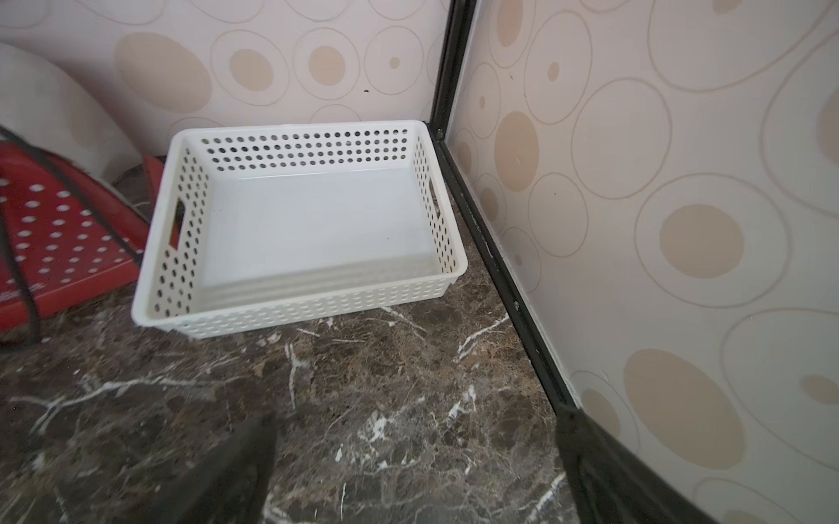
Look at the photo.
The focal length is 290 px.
Am I to the right of the white perforated basket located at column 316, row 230, meaning I should slide left? Yes or no? Yes.
What's the approach distance from the fingertips to the white perforated basket? The along-axis distance from the fingertips to the white perforated basket works out to 13.5 inches.
